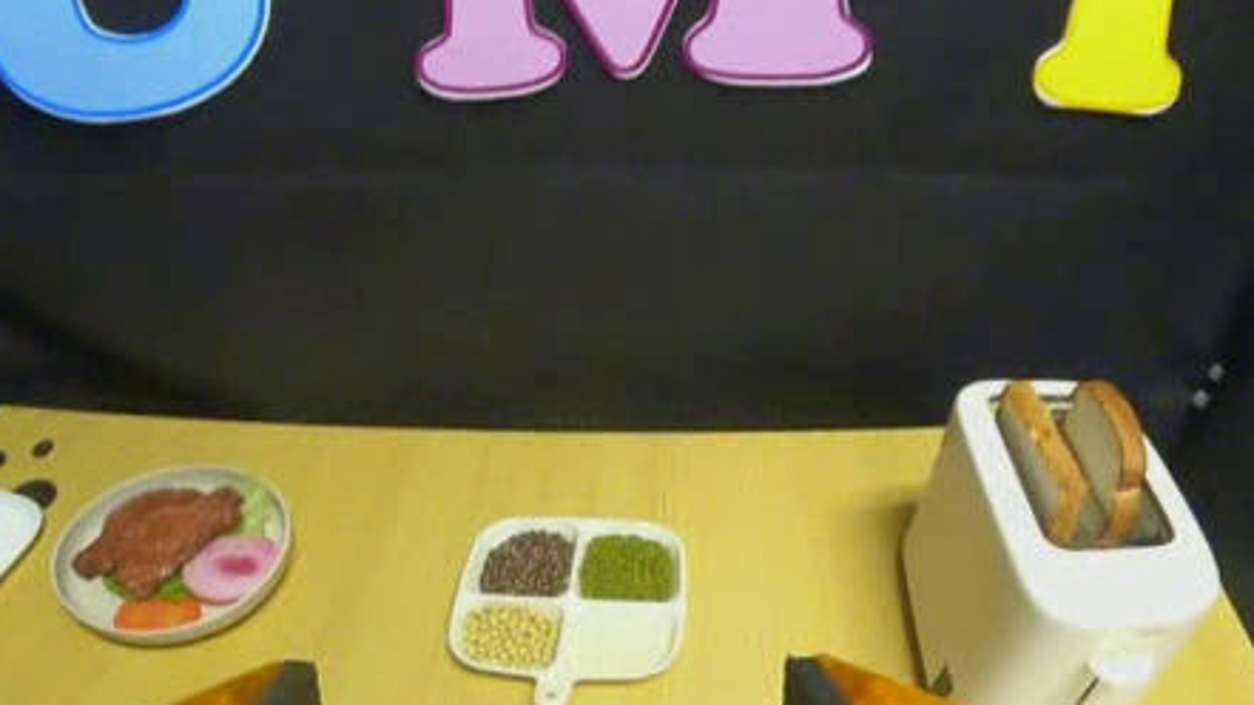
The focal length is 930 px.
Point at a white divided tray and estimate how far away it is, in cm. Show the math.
Pixel: (615, 638)
Endpoints: (451, 609), (684, 620)
Span in the image = √((684 − 451)² + (620 − 609)²) = 233 px
True span ≈ 16.0 cm
Distance = focal length × true span ÷ span in the image = 930 × 16.0 ÷ 233 = 63.9 cm
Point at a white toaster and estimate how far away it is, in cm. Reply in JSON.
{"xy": [1047, 623], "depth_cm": 37.5}
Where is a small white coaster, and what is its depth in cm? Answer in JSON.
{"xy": [9, 518], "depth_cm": 72.7}
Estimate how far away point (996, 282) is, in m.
0.781
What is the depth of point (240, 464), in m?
0.830
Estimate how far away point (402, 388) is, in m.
0.880
